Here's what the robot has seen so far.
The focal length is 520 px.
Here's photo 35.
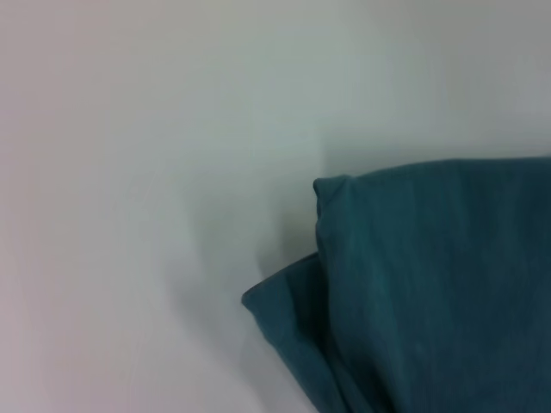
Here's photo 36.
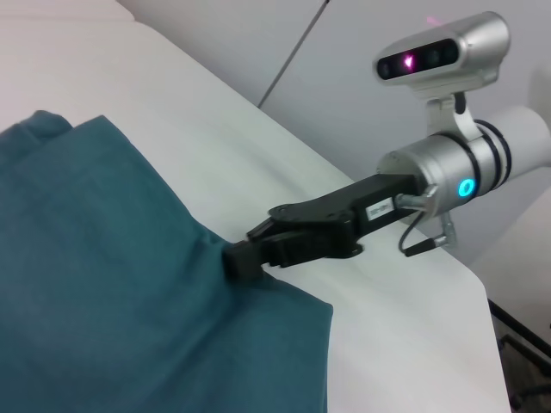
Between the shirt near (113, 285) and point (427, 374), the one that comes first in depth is the shirt near (113, 285).
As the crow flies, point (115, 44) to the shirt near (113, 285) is 40 cm.
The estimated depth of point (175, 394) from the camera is 27 cm.
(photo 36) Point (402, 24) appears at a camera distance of 67 cm.
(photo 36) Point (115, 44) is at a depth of 61 cm.
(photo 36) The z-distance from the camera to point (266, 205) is 50 cm.
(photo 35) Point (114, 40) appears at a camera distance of 25 cm.
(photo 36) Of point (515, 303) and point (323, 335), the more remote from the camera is point (515, 303).
